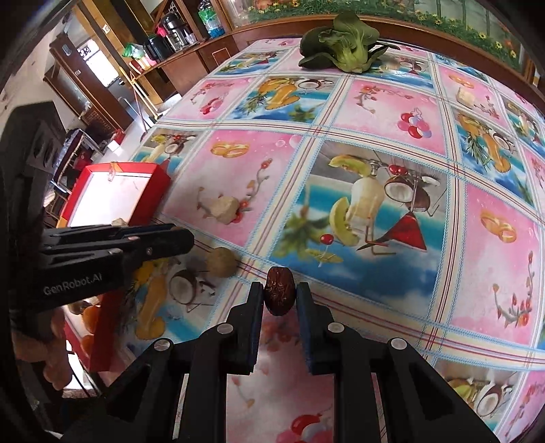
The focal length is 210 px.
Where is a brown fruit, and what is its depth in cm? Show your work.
Position in the image: (279, 295)
Opposite edges: (279, 266), (279, 315)
Apparent size = 315 − 266 = 49 px
True size ≈ 2.9 cm
Depth = focal length × true size / apparent size = 210 × 2.9 / 49 = 12.4 cm
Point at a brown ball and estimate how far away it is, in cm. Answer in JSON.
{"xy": [220, 260], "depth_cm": 14.4}
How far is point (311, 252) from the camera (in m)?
0.147
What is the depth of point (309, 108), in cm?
21.3
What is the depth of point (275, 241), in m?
0.158
